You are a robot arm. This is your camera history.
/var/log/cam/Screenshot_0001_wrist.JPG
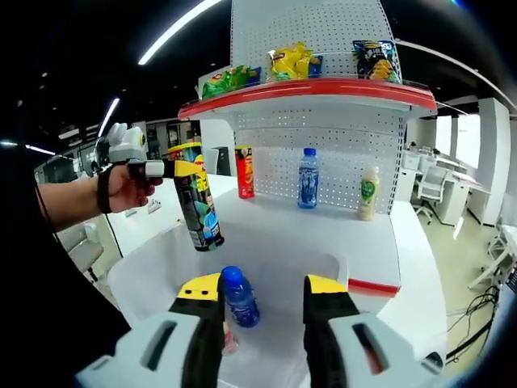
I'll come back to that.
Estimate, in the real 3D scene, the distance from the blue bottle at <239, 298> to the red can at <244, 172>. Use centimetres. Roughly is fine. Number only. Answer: 47
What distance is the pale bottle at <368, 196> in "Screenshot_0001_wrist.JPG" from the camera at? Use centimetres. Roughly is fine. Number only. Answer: 45
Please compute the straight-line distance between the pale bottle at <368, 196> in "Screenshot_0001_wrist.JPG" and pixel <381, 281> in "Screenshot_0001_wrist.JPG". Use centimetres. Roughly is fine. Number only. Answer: 27
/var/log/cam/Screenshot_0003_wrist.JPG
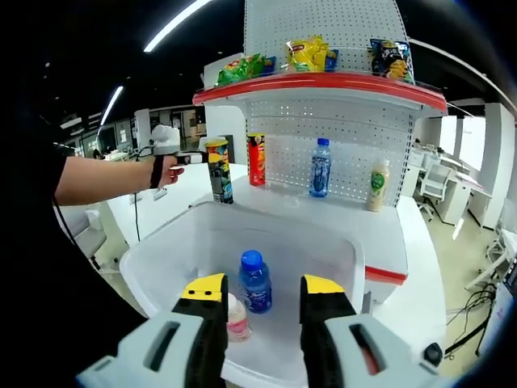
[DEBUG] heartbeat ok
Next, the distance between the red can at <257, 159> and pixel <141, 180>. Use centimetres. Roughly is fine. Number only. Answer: 44
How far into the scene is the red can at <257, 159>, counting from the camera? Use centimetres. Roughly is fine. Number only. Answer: 66
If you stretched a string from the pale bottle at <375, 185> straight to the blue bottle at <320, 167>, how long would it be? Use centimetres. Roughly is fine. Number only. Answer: 20
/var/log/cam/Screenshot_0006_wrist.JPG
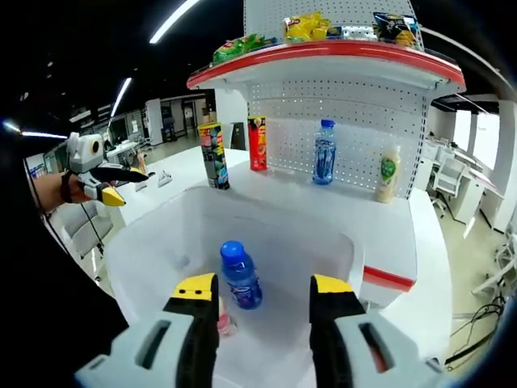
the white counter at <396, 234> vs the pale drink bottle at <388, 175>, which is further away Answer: pale drink bottle
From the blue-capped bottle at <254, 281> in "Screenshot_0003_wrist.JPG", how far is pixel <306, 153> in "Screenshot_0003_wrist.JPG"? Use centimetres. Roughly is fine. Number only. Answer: 52
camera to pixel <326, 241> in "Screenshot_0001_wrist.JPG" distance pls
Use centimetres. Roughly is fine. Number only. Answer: 41
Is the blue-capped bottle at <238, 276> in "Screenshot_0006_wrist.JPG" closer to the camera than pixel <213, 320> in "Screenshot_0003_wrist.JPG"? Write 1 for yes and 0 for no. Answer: 0
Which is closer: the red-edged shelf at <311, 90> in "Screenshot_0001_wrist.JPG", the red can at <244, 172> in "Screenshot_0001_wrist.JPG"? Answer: red-edged shelf
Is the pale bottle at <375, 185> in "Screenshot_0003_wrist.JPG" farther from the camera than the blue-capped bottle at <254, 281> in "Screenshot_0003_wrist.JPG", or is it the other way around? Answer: pale bottle
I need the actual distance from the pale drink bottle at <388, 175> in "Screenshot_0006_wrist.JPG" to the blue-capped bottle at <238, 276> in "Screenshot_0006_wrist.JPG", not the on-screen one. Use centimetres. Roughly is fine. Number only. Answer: 45
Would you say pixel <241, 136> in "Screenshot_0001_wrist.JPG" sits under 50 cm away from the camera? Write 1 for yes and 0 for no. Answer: 0
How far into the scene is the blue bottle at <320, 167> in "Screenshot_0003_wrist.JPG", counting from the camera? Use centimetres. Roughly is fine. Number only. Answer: 54
